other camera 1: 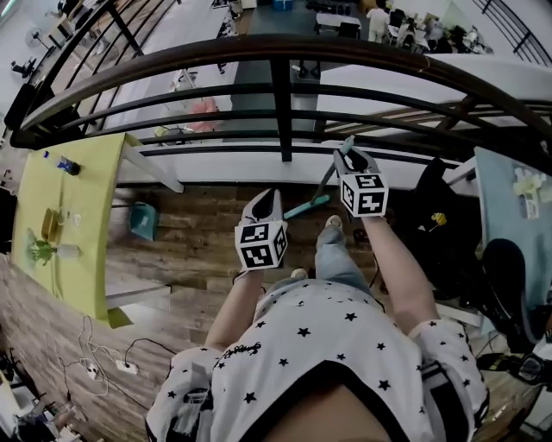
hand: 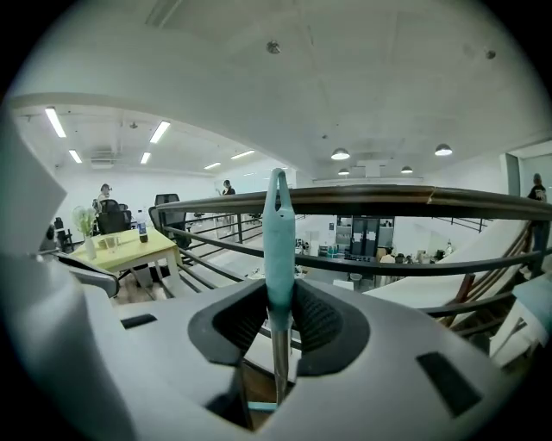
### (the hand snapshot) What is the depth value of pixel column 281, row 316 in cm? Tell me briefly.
About 9.6 cm from the camera.

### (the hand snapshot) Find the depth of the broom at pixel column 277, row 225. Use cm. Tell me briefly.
It's roughly 8.6 cm from the lens.

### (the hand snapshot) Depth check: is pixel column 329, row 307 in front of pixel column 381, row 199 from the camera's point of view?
Yes

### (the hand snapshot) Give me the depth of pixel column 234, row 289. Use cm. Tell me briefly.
Maybe 8.2 cm.

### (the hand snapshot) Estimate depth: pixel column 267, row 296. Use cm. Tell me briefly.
Roughly 9.6 cm from the viewpoint.

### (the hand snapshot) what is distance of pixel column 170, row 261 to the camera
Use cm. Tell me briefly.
67.2 cm.

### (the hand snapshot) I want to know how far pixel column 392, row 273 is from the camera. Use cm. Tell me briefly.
29.0 cm or so.

